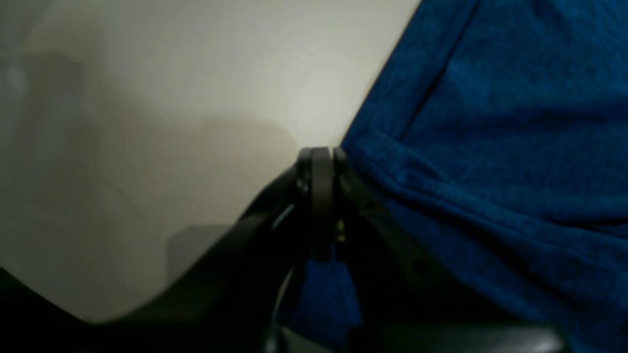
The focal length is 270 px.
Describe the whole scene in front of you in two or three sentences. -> Your black gripper is at the bottom centre of the view, at the edge of a dark blue cloth with visible seams and folds. The cloth covers much of the right side, while the left is a bare, pale greyish-beige surface with soft shadows on it. The lighting is dim, and the lower left corner is very dark.
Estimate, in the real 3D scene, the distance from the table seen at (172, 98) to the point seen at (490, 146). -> 16.3 centimetres.
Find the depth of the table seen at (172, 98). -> 14.6 centimetres.
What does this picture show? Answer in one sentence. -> A dark gripper reaches over a piece of dark blue fabric with stitched seams, lying on a plain pale surface.
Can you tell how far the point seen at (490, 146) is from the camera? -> 12.0 centimetres.
